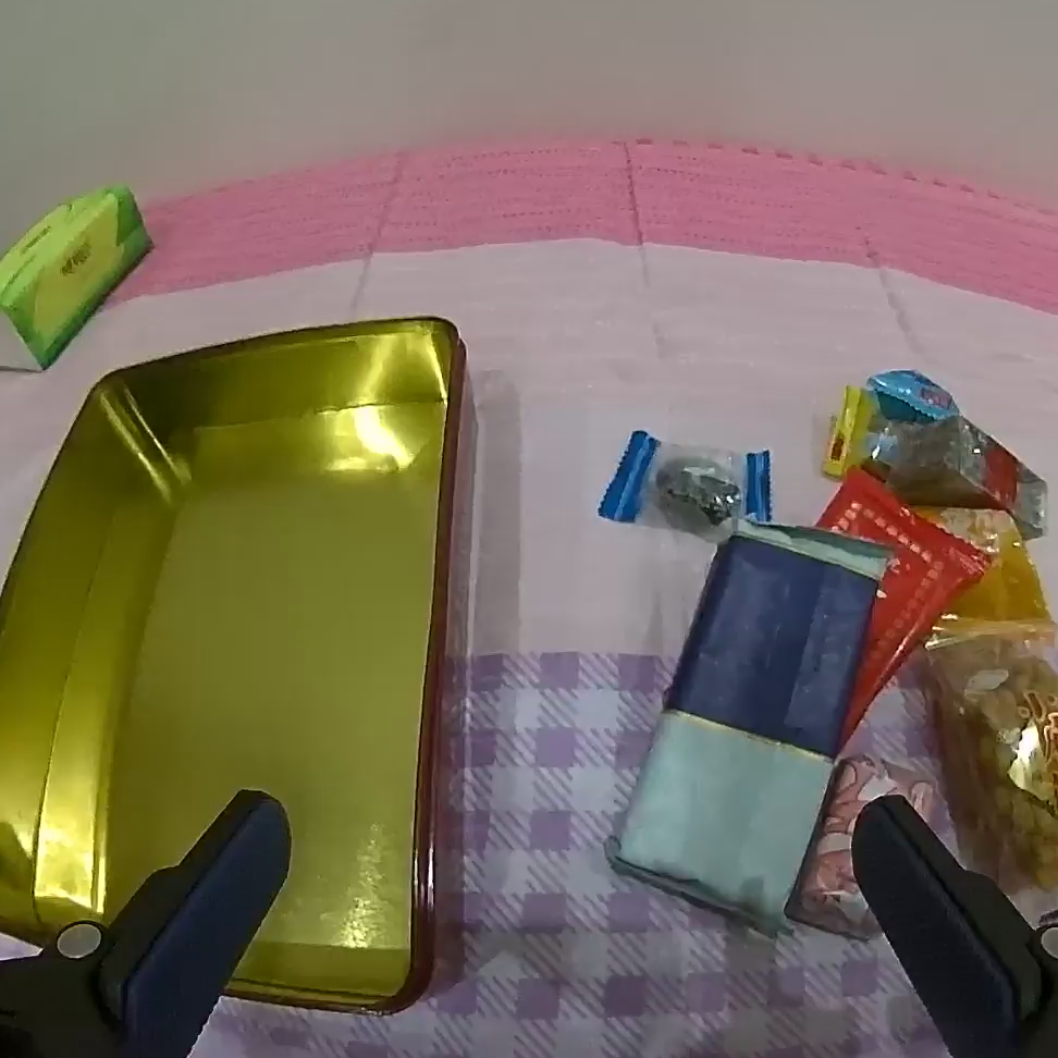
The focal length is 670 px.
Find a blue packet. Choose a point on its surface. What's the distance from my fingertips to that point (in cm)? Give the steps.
Where the fingertips would meet: at (566, 773), depth: about 13.1 cm
Blue packet: at (696, 490), depth: about 23.8 cm
Forward = object depth - fingertip depth = 23.8 - 13.1 = 10.7 cm
Right of the fingertips: about 4.7 cm
Down from the fingertips: about -7.4 cm
Total distance = sqrt(forward^2 + right^2 + down^2) = sqrt(10.7^2 + 4.7^2 + (-7.4)^2) = 13.8 cm
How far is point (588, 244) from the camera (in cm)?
34.0
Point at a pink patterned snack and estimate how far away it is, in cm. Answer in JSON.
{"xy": [828, 902], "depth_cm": 16.7}
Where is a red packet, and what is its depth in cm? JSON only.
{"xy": [932, 564], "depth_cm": 20.3}
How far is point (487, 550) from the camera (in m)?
0.245
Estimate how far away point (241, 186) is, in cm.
40.7
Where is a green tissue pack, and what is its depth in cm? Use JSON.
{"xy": [49, 283], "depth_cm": 29.7}
